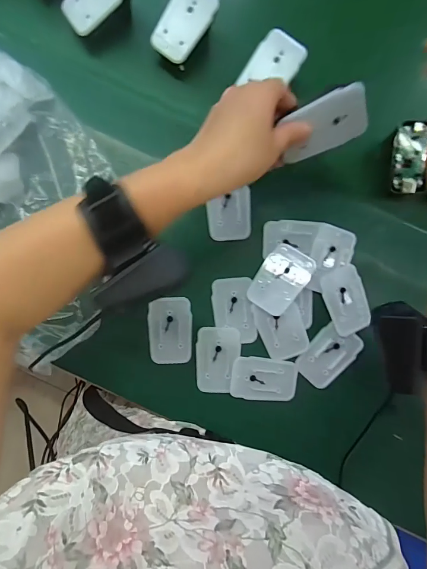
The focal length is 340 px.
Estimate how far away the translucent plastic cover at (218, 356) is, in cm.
36.3
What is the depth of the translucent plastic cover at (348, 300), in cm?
36.6
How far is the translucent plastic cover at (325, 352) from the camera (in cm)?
37.2
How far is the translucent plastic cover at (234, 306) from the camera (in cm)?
36.5
